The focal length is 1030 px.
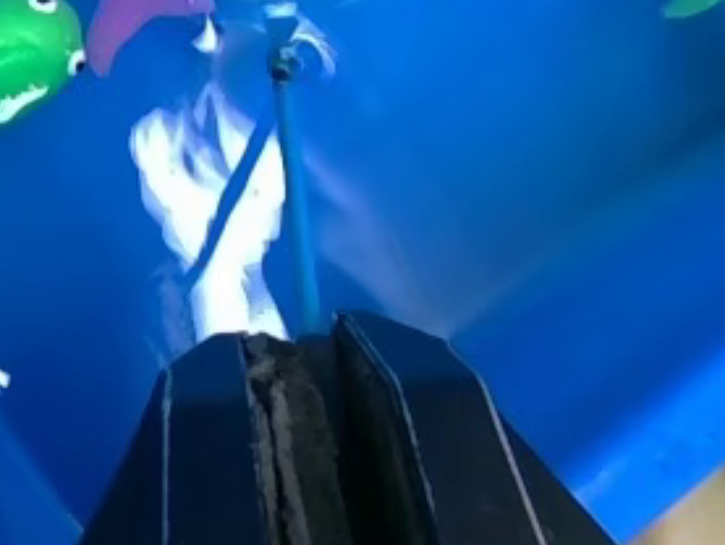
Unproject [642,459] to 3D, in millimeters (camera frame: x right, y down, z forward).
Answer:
(29, 20, 112)

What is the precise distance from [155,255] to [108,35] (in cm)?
3.2

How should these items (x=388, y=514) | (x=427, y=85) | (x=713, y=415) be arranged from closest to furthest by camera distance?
(x=388, y=514) < (x=713, y=415) < (x=427, y=85)

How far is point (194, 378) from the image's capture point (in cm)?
7.8

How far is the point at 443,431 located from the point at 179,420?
19 mm

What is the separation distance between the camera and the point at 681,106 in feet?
0.611

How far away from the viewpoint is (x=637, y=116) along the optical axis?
0.184 m

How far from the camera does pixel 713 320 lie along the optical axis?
124 millimetres

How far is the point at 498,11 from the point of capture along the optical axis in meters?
0.176

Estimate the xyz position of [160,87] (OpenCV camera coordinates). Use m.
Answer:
(-0.030, -0.027, 0.150)

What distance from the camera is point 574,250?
17.8 cm

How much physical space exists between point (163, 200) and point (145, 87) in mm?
17

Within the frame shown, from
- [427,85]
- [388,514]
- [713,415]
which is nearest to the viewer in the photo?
[388,514]

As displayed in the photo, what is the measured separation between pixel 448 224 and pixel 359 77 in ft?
0.092

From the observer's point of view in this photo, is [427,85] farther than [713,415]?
Yes

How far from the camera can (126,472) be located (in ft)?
0.227

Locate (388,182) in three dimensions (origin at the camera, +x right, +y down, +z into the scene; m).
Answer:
(0.004, -0.015, 0.169)

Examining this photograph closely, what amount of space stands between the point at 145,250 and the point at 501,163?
2.48 inches

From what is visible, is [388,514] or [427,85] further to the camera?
[427,85]

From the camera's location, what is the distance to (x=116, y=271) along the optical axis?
14.7 centimetres

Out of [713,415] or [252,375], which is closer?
[252,375]

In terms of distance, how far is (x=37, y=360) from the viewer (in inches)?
5.65
